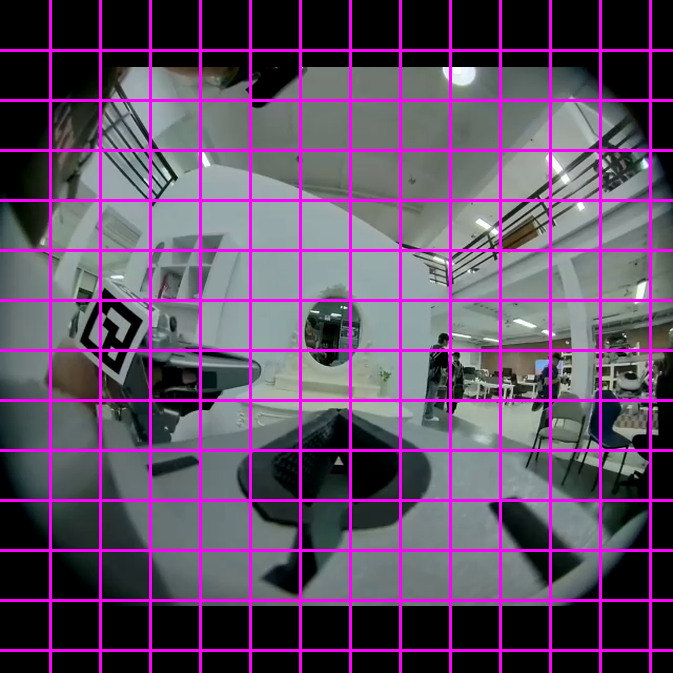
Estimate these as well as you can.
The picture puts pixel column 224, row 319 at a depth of 116 cm.
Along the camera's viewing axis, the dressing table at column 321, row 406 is 82 cm out.
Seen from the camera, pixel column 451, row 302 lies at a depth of 331 cm.
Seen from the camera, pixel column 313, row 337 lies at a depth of 124 cm.
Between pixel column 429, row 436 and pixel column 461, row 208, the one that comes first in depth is pixel column 429, row 436.
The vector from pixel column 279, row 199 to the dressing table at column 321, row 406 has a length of 199 cm.
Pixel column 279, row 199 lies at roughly 136 cm from the camera.
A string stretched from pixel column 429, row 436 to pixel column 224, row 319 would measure 151 cm.
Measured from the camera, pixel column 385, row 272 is 138 cm away.
